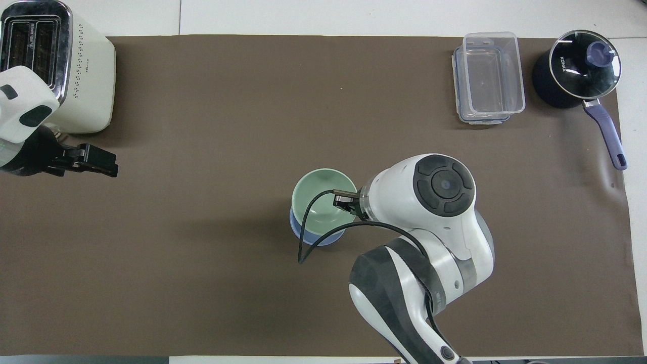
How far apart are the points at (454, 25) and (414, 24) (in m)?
0.103
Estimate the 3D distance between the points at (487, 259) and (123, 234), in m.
0.811
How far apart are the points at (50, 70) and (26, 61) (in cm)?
6.1
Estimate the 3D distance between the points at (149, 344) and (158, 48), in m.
0.730
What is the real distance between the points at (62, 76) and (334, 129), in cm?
59.4
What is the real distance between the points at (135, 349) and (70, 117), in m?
0.548
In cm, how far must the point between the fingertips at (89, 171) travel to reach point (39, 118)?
19.0
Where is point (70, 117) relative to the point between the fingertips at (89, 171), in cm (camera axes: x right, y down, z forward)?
-16.2, -12.3, 17.9
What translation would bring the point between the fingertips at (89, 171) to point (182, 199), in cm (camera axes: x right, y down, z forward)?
4.3, 6.1, 27.4
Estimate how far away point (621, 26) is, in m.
0.904
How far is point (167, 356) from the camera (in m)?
0.808
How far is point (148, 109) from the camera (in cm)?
87.9
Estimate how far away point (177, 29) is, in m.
0.909
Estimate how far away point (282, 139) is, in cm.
87.6
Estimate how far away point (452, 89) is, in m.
0.875
